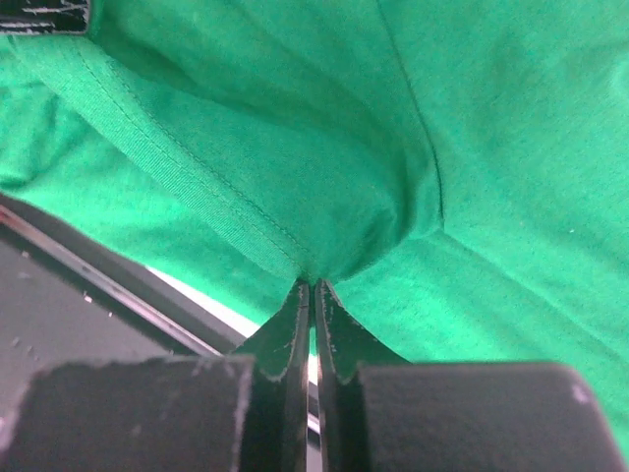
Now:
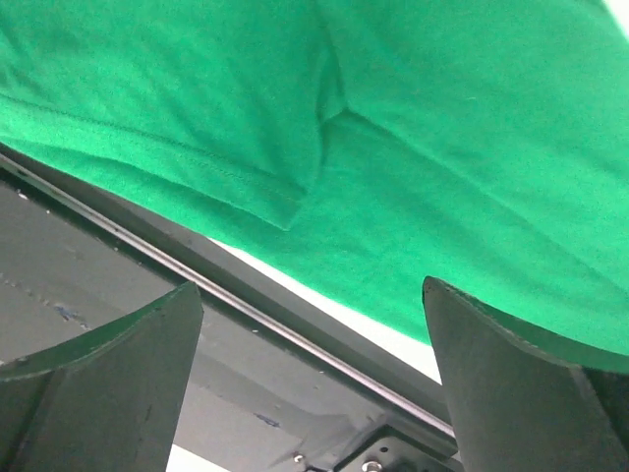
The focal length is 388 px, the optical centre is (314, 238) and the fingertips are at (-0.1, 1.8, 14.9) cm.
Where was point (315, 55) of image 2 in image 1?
[421, 175]
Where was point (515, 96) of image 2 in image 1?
[621, 233]
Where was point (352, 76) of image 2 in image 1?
[455, 201]
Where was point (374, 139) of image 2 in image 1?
[462, 259]
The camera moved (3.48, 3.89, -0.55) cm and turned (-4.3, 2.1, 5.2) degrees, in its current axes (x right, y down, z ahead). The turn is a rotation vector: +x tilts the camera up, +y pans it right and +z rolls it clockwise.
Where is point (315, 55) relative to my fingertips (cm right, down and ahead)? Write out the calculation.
In image 1: (421, 175)
Lens distortion: small
With the camera's turn undone = (421, 175) rotated by (4.3, -2.1, -5.2) degrees = (400, 137)
Disparity in x = 400 - 315 = 85 px
Pixels from centre = 400 - 314 = 86 px
Depth = (focal length * move right - pixels from centre * move ahead) / disparity = (388 * 3.48 - 86 * (-0.55)) / 85 = (1350.24 - (-47.3)) / 85 = 1397.54 / 85 = 16.4 cm
Right of the camera = (x - centre x) * depth / focal length = (315 - 314) * 16.4 / 388 = 0.0 cm
Down from the camera = (y - centre y) * depth / focal length = (55 - 238) * 16.4 / 388 = -7.7 cm
Offset = (right, down, depth) - fingertips = (0.0, -7.7, 16.4) - (-0.1, 1.8, 14.9) = (0.1, -9.5, 1.5) cm
Is that point where the fingertips would close? no
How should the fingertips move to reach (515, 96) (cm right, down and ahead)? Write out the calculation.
In image 1: (621, 233)
Lens distortion: small
With the camera's turn undone = (621, 233) rotated by (4.3, -2.1, -5.2) degrees = (597, 178)
Disparity in x = 597 - 515 = 82 px
Pixels from centre = 597 - 314 = 283 px
Depth = (focal length * move right - pixels from centre * move ahead) / disparity = (388 * 3.48 - 283 * (-0.55)) / 82 = (1350.24 - (-155.65)) / 82 = 1505.89 / 82 = 18.4 cm
Right of the camera = (x - centre x) * depth / focal length = (515 - 314) * 18.4 / 388 = 9.5 cm
Down from the camera = (y - centre y) * depth / focal length = (96 - 238) * 18.4 / 388 = -6.7 cm
Offset = (right, down, depth) - fingertips = (9.5, -6.7, 18.4) - (-0.1, 1.8, 14.9) = (9.6, -8.5, 3.5) cm
Is that point where the fingertips would close? no
